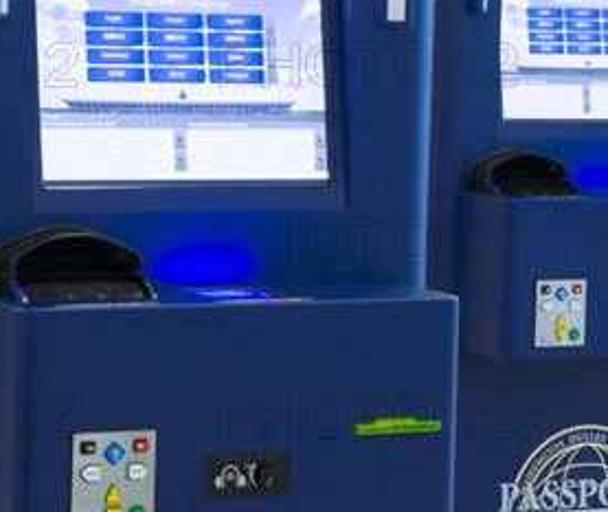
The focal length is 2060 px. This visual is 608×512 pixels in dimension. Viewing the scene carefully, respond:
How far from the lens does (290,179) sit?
90.5 inches

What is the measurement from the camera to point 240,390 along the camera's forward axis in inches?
82.9

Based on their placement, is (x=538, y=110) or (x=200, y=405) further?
(x=538, y=110)

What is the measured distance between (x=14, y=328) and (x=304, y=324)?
0.96ft

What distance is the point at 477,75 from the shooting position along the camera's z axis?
10.2 ft

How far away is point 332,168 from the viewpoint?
232 centimetres

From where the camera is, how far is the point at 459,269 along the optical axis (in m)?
3.08

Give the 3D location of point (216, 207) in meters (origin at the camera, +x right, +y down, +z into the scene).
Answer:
(-0.09, -0.05, 2.25)

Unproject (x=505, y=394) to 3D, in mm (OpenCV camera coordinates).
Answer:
(307, 211, 3135)

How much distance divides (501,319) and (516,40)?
1.57 feet

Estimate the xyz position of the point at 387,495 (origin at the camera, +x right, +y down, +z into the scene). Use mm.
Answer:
(88, 252, 2173)

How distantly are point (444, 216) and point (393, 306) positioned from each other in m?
0.94

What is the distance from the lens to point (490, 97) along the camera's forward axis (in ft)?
10.2

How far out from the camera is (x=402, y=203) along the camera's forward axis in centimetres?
234

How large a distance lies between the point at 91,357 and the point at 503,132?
4.06ft

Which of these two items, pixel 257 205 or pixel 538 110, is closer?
pixel 257 205

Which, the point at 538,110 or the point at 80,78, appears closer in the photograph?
the point at 80,78

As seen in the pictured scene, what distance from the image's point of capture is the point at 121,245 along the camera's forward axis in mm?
2160

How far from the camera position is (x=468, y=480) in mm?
3150

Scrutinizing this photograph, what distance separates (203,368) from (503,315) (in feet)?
3.20

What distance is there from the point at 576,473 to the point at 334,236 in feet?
3.37
